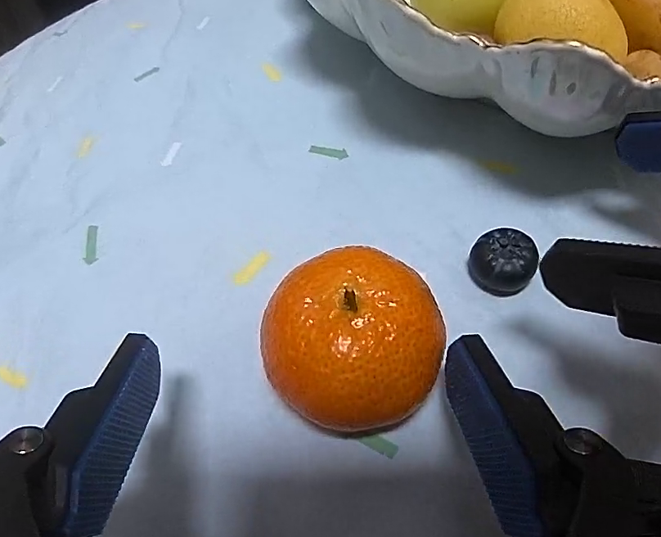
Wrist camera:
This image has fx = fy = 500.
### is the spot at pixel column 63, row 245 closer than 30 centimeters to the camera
yes

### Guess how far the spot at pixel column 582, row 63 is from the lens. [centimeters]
approx. 11.2 centimeters

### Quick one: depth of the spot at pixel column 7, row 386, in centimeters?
approx. 14.2 centimeters

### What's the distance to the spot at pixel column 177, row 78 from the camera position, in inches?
approx. 9.1 inches

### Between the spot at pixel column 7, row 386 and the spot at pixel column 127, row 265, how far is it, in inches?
approx. 2.4 inches

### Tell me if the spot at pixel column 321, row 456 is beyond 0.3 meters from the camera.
no

